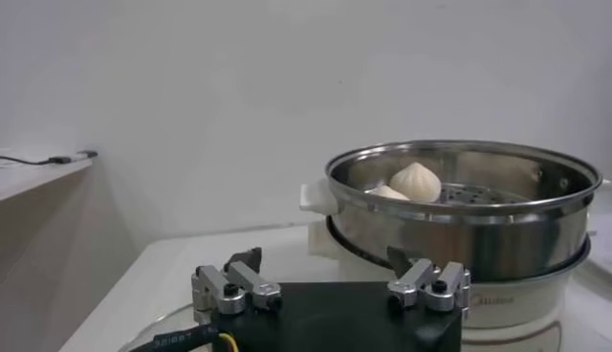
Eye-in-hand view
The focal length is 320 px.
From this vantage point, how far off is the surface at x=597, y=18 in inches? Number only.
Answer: 26.3
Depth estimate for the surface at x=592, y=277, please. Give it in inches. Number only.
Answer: 19.0
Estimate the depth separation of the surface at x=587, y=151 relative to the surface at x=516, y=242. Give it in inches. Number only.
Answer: 19.8
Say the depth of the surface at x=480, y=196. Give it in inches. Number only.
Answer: 18.2
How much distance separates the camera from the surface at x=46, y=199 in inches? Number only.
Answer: 27.6
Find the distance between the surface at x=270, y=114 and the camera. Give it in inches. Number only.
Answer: 26.9
